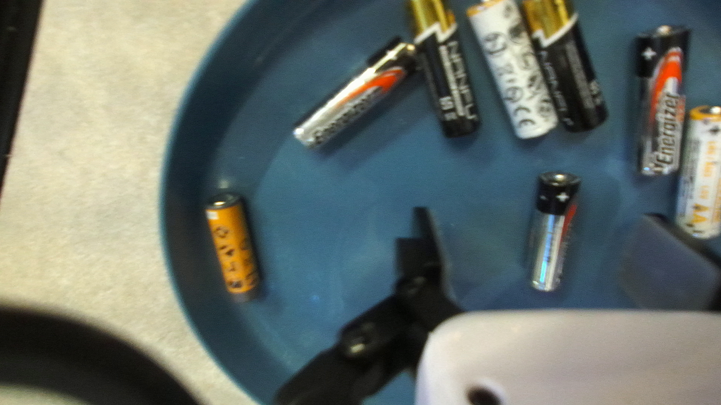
**Pick the farther one: the white battery at pixel (515,71) or the orange battery at pixel (232,245).**
The orange battery

**How far away does the silver-and-black battery at pixel (553,232) sit from the point where this was shot?**
15.7 cm

**Between pixel (545,290) and pixel (539,39), which is further from where the shot was taken?**
Pixel (545,290)

